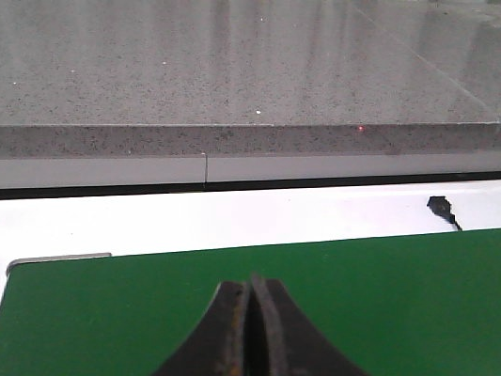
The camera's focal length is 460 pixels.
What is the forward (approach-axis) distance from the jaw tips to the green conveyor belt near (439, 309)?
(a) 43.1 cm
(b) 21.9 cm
b

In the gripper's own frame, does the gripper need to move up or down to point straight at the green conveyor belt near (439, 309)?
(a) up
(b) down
b

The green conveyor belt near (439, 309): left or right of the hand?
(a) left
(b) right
b

